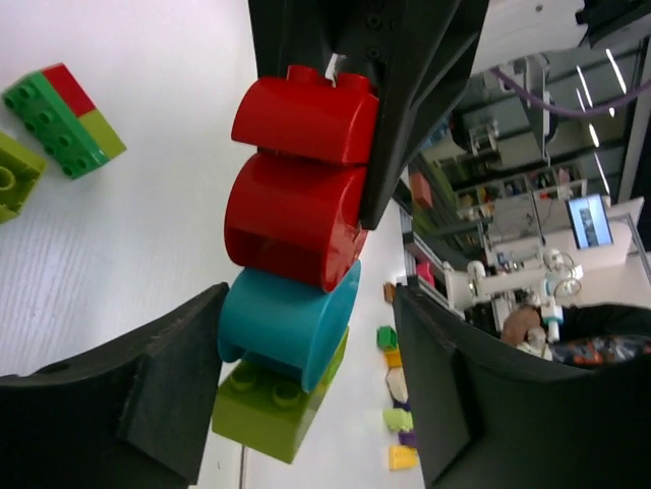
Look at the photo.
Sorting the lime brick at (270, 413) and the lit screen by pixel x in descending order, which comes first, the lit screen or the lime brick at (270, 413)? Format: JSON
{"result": "the lit screen"}

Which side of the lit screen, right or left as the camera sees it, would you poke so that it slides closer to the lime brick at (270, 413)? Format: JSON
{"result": "right"}

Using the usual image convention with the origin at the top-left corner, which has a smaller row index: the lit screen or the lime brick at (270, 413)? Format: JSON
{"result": "the lit screen"}

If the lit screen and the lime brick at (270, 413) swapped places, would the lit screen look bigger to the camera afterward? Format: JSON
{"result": "yes"}

